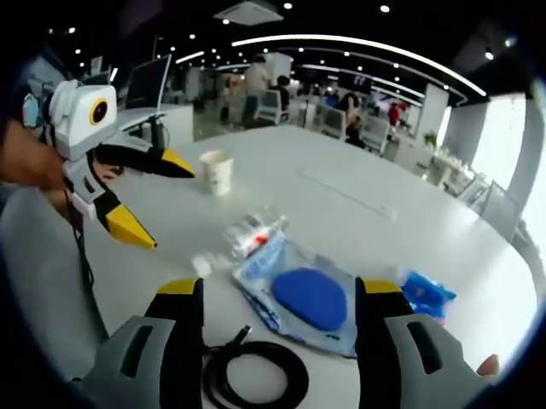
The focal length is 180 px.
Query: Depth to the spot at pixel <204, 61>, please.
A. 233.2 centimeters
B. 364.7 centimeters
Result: B.
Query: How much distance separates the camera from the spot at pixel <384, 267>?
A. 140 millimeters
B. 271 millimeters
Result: B.
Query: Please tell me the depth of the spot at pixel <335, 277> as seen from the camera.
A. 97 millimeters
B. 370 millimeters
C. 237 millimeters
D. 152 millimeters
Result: C.
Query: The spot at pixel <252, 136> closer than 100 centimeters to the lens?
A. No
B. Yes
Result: B.
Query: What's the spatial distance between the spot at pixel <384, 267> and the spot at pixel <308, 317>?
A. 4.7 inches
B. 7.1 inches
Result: B.
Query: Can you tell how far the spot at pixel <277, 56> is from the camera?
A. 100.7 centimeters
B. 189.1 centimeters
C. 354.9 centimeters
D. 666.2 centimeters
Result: C.
